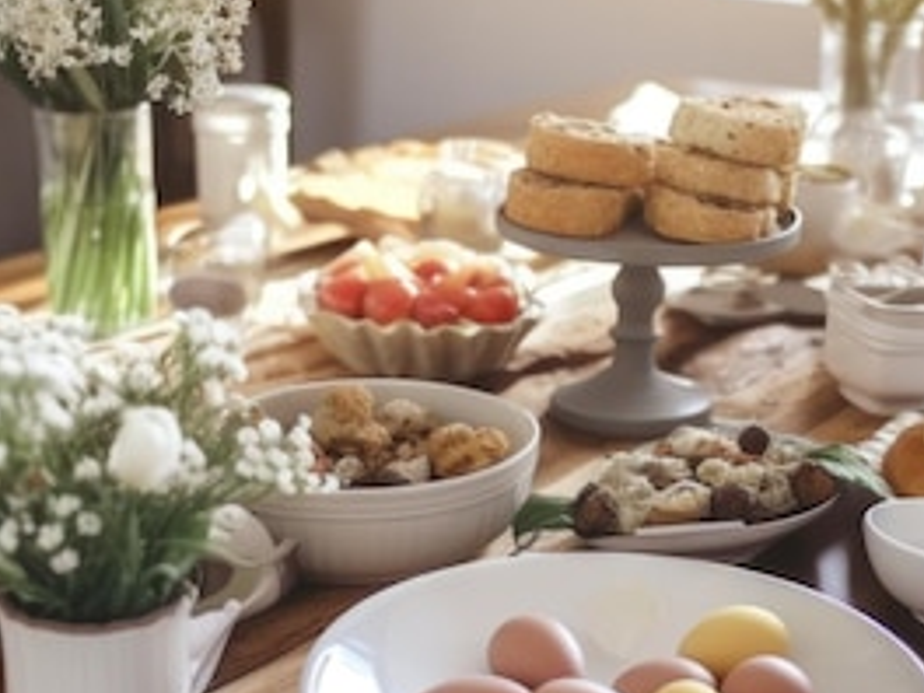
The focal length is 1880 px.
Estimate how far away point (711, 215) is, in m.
1.477
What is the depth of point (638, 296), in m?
1.558
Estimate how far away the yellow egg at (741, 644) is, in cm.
105.5
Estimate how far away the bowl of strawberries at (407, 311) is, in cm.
161.6
